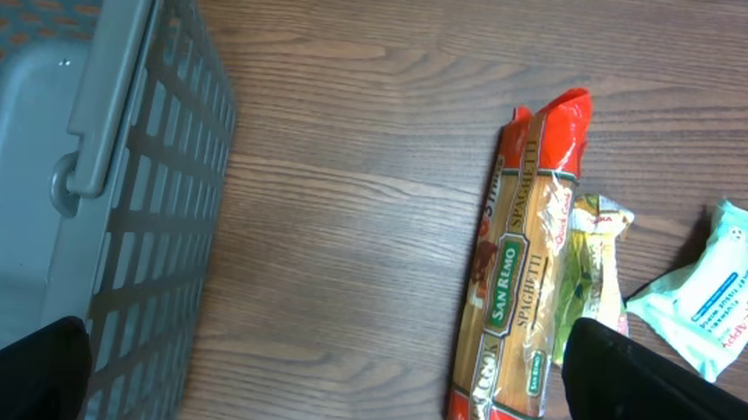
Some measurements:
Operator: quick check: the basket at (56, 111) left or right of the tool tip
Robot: I'd say left.
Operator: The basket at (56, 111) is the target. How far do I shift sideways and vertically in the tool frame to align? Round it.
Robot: Go 25 centimeters left and 6 centimeters down.
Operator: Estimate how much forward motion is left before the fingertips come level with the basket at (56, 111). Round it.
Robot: Close to 34 centimeters.
